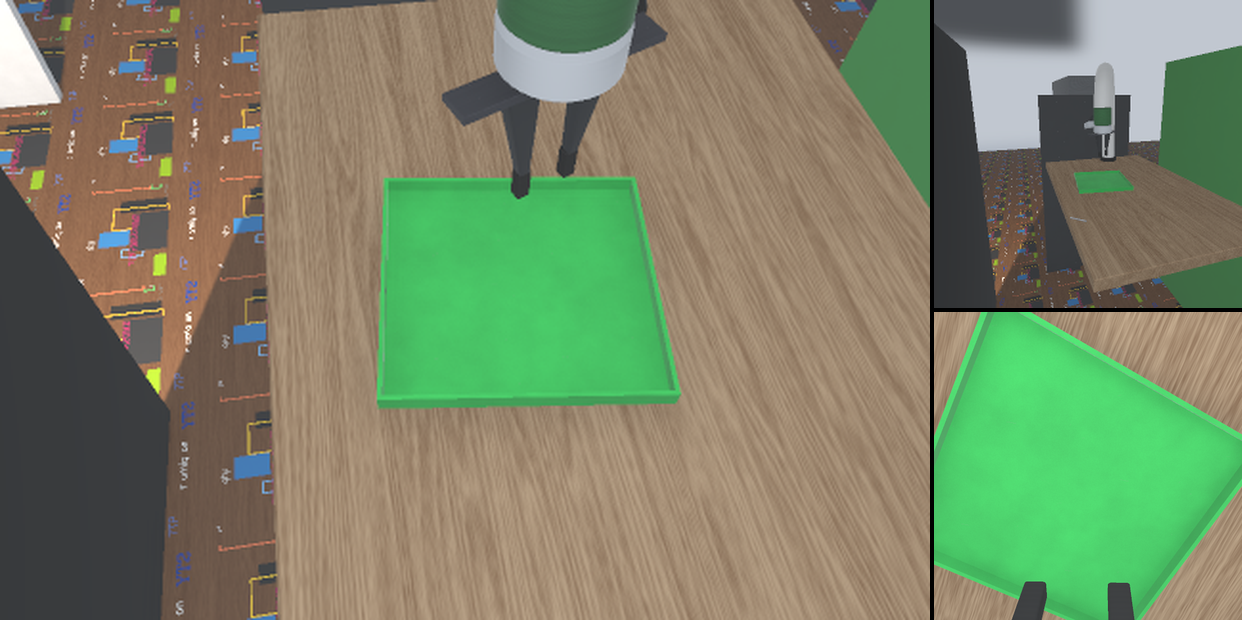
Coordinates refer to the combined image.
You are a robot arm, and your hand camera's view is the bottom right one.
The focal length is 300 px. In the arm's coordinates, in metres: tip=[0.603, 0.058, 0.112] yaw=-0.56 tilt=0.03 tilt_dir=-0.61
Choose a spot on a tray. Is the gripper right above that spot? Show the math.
Tray: pixel (1067, 472)
Spot straight below the gripper: (1083, 491)
Offset right in the picture ~ -0.011 m
Offset up in the picture ~ 0.014 m
Picture right, in the arm's axes = (cos(yaw), sin(yaw)) = (cos(-0.56), sin(-0.56)) = (0.847, -0.531)
Picture up, in the arm's axes = (-sin(yaw), cos(yaw)) = (0.531, 0.847)
Move = offset right * picture right + offset up * picture up = -0.011 * (0.847, -0.531) + 0.014 * (0.531, 0.847) = (-0.002, 0.018) m
Target = tip + move = (0.603, 0.058) + (-0.002, 0.018) = (0.601, 0.076) m
Length of the move = sqrt((-0.002)**2 + 0.018**2) = 0.018 m
Lined up (within 0.02 m)? 0.018 < 0.02, so yes
